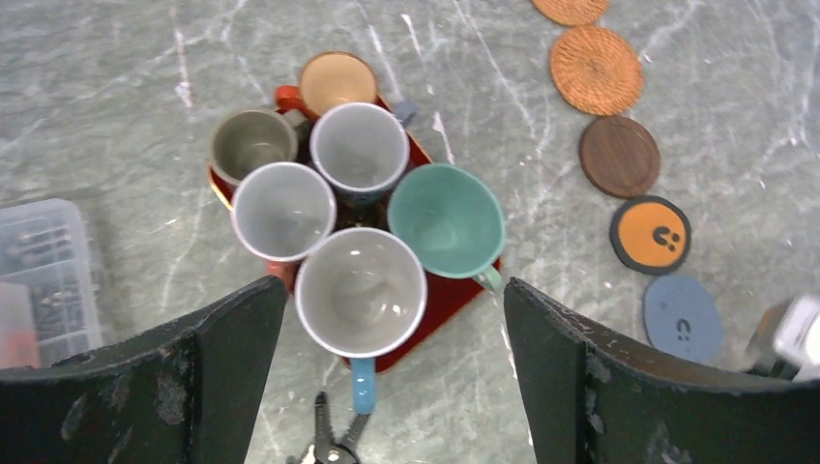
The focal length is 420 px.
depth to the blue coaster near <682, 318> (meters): 0.408
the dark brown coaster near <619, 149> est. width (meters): 0.088
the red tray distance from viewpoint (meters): 0.377
